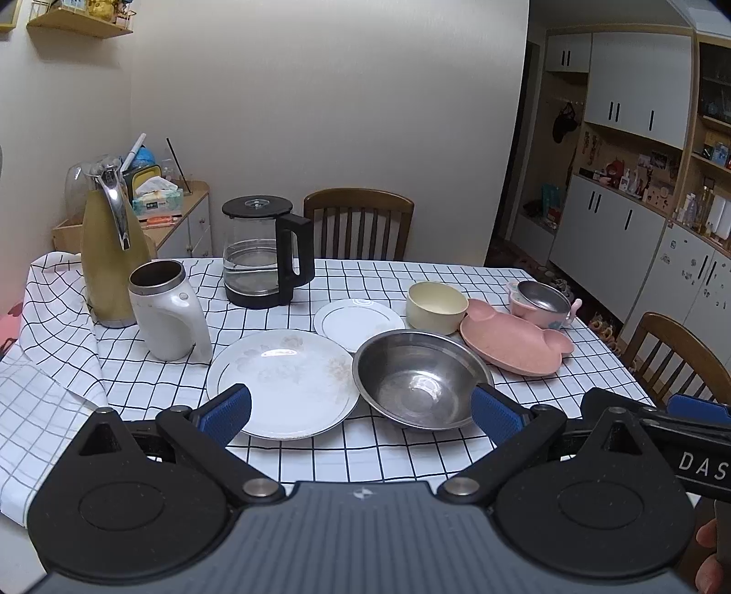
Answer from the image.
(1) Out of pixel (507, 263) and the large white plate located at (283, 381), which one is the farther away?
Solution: pixel (507, 263)
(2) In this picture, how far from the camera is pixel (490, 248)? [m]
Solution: about 3.11 m
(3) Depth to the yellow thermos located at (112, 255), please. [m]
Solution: about 0.44 m
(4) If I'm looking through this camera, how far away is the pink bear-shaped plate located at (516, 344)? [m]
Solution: about 0.58 m
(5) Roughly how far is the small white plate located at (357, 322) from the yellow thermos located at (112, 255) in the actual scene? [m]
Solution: about 0.44 m
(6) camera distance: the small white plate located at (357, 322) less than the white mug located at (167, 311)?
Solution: nope
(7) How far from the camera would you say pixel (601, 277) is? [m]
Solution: about 2.05 m
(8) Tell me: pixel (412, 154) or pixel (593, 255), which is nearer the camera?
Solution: pixel (412, 154)
